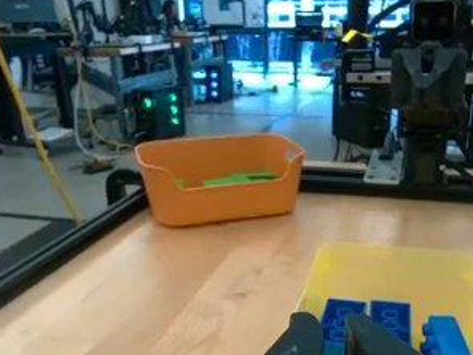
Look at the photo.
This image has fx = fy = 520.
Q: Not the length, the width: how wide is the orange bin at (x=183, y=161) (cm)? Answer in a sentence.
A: Side to side, the width of the orange bin at (x=183, y=161) is about 18.9 cm.
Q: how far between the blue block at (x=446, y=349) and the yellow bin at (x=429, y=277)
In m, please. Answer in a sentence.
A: In the real scene, the blue block at (x=446, y=349) and the yellow bin at (x=429, y=277) are separated by 0.083 m, point to point.
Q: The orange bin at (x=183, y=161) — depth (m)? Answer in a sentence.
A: The z-distance from the camera to the orange bin at (x=183, y=161) is 0.705 m.
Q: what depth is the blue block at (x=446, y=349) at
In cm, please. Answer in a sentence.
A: The blue block at (x=446, y=349) lies at roughly 33.7 cm from the camera.
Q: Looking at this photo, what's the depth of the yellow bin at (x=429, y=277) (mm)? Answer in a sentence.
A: From the viewpoint of this photo, the yellow bin at (x=429, y=277) is 407 mm away.
